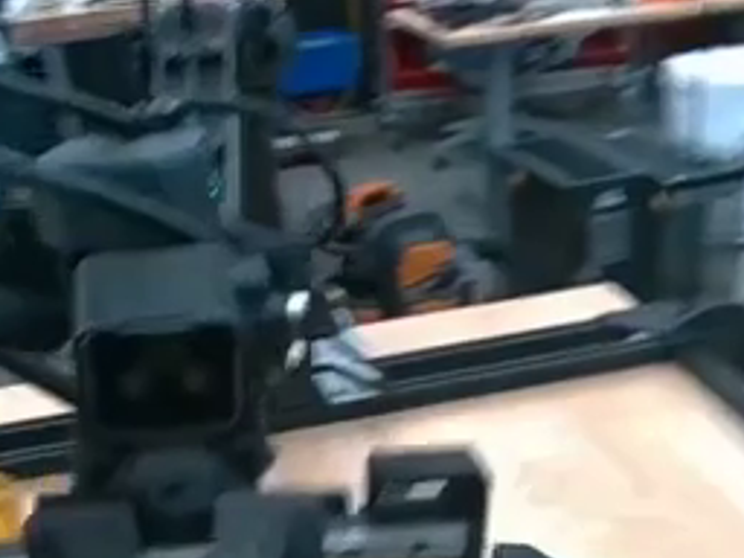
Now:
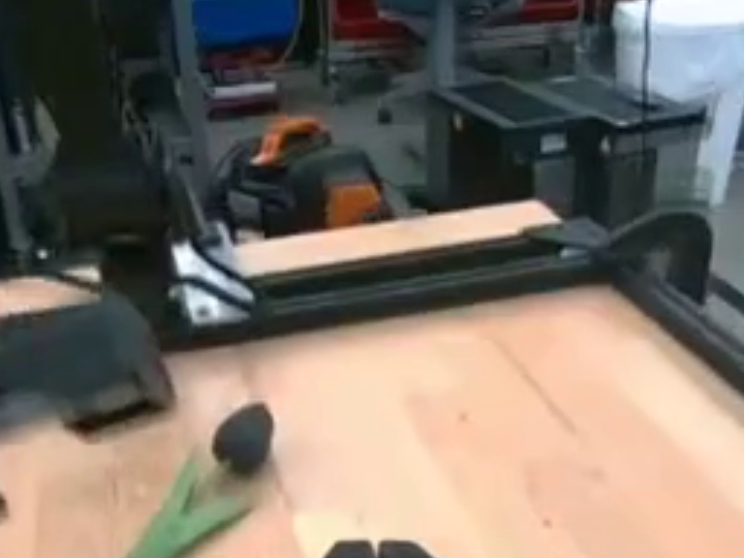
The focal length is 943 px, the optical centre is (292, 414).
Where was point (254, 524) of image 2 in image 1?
out of view
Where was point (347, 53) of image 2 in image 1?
[403, 102]
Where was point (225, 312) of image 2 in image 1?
[356, 392]
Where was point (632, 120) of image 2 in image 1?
[685, 176]
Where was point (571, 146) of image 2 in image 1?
[627, 201]
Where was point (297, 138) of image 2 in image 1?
[373, 201]
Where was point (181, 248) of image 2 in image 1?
[318, 343]
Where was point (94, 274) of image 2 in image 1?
hidden
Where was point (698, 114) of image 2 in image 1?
out of view
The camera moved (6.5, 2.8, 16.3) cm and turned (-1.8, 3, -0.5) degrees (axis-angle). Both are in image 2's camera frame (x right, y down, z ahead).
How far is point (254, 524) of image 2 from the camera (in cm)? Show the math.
Match in image 1: out of view, so can't triangulate
Estimated depth: about 52.8 cm
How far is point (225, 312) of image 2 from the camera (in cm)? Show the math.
Match in image 1: (356, 392)
Lens distortion: small
Without the rotation = (356, 392) rotated by (1.8, -3, 0.5) degrees = (307, 363)
Shift in x = 307 - 225 = 82 px
Pixels from centre = 307 - 292 = 15 px
Depth = (focal length * move right - pixels from centre * move ahead) / shift = (943 * 6.5 - 15 * 16.3) / 82 = (6129.5 - 244.5) / 82 = 5885 / 82 = 71.8 cm
